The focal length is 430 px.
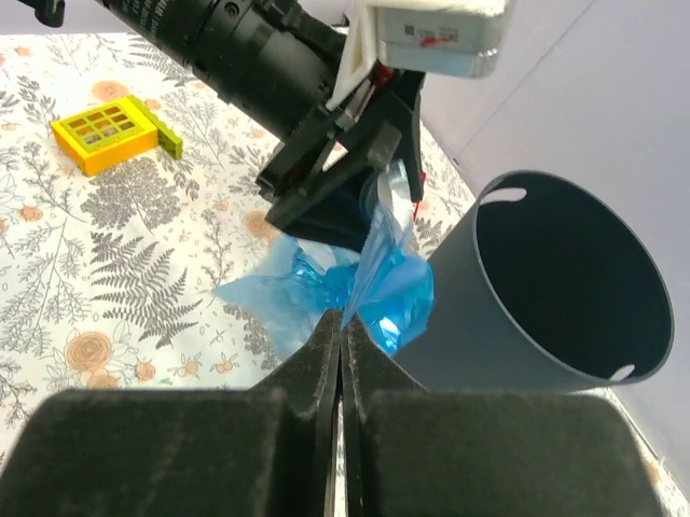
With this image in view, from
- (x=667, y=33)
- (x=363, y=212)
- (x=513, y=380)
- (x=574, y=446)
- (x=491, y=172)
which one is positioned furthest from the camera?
(x=491, y=172)

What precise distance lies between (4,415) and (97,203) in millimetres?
237

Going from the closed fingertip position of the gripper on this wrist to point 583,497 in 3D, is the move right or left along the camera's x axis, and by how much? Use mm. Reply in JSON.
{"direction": "right", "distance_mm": 18}

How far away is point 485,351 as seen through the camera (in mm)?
327

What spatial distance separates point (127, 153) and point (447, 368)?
45.3 cm

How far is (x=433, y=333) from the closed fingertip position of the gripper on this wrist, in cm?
24.4

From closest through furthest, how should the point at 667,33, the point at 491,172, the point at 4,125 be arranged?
the point at 667,33 → the point at 4,125 → the point at 491,172

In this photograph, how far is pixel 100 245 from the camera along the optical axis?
1.533 ft

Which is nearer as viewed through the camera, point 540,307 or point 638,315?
point 638,315

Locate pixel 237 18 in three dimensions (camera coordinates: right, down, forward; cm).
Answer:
(-4.7, -10.6, 18.2)

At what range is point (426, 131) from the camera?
29.60 inches

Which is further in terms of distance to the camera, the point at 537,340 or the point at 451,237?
the point at 537,340

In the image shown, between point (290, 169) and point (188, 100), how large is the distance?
0.48 meters

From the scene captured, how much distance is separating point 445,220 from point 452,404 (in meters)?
0.65

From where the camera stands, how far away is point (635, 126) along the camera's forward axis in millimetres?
501

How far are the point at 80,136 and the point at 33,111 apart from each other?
88mm

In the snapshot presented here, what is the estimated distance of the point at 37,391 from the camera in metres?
0.38

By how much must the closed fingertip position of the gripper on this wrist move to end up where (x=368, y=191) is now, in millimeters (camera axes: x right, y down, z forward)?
(13, -55, 62)

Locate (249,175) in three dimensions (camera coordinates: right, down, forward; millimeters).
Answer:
(-131, -121, 579)

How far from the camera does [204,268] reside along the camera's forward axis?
1.619 ft

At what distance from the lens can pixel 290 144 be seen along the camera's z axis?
0.20 m

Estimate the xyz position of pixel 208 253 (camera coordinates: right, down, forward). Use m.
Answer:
(-0.163, -0.011, 0.505)

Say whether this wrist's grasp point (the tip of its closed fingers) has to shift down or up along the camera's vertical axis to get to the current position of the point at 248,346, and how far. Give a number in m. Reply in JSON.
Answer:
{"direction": "down", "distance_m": 0.073}

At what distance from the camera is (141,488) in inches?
1.17

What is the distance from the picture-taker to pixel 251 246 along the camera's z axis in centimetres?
52.8

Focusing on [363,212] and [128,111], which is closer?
[363,212]

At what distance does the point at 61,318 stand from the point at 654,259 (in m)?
0.68
